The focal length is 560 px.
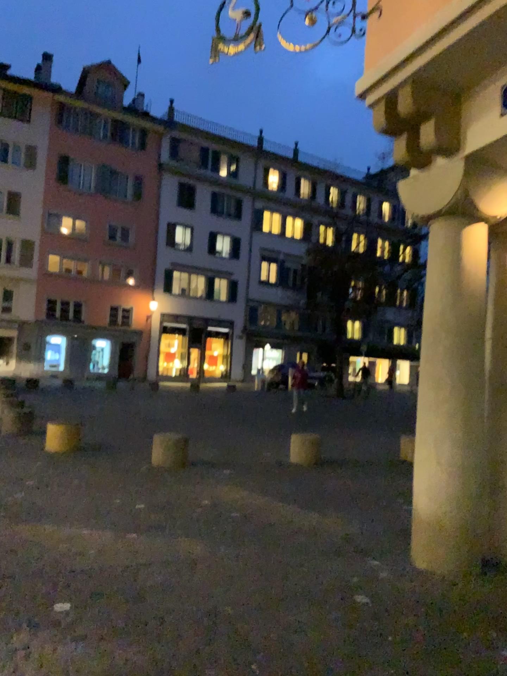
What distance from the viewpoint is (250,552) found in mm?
4199

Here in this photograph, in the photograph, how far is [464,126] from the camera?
156 inches

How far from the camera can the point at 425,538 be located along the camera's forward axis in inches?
162

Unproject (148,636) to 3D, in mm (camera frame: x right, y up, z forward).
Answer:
(-523, -1529, 2807)

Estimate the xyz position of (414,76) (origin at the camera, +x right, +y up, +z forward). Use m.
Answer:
(1.11, 1.74, 3.84)

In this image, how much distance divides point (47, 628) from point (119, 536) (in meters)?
1.55

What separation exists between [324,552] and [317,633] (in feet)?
4.81

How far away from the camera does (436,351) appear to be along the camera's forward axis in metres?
4.32

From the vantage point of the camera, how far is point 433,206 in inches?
171

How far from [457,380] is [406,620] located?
1818 mm

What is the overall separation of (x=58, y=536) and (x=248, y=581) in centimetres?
164

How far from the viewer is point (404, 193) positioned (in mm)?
4539

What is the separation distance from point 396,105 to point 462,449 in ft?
8.64

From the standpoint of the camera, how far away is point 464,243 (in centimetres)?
435

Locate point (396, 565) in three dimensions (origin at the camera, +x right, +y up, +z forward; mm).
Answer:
(1073, -1752, 4195)

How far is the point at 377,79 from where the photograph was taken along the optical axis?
420 centimetres

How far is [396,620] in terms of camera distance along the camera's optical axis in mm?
3172
